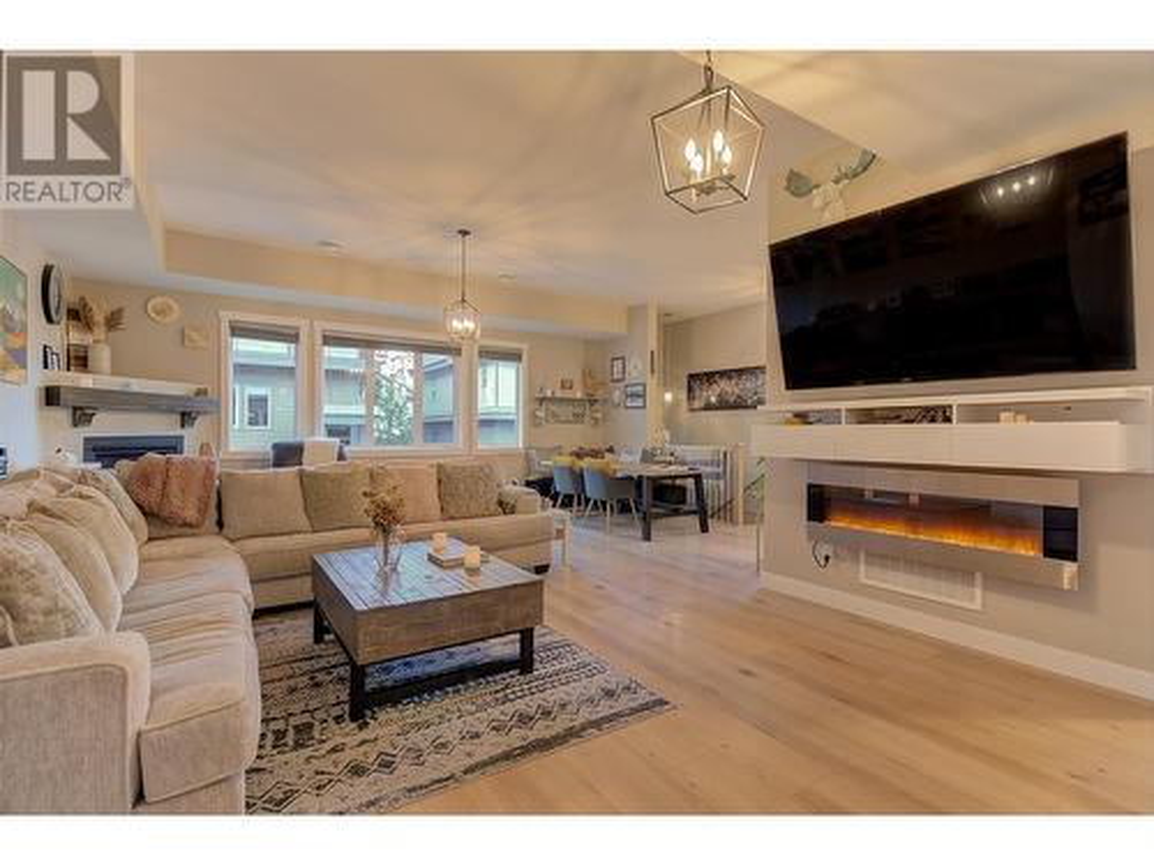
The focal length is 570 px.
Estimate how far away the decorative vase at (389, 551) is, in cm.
266.6
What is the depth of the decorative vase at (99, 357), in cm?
449.6
